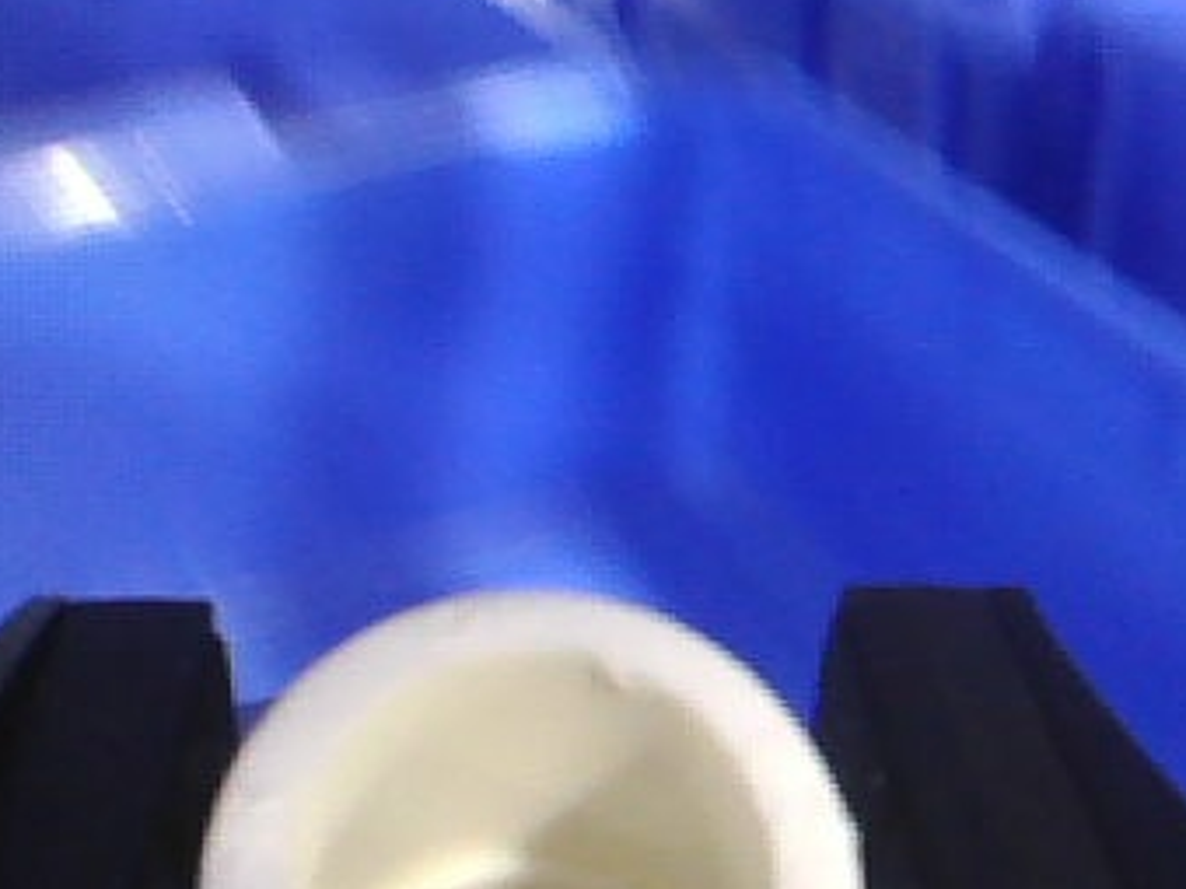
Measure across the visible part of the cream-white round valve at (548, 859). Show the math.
Physical span ≈ 3.5 cm
Edges: (204, 859), (855, 859)
Span in pixels = 855 − 204 = 651 px
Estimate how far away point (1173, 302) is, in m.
0.525
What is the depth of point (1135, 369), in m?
0.413
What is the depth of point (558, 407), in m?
0.576
